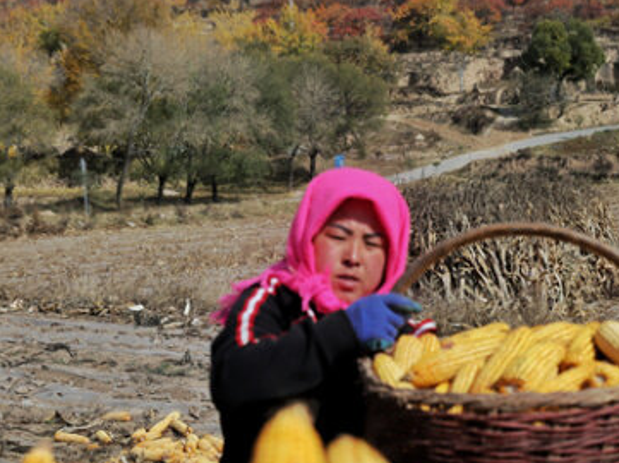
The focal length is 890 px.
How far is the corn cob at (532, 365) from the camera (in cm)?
260.2
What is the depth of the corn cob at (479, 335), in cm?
302.5
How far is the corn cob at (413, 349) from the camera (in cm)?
278.7
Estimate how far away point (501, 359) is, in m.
2.692
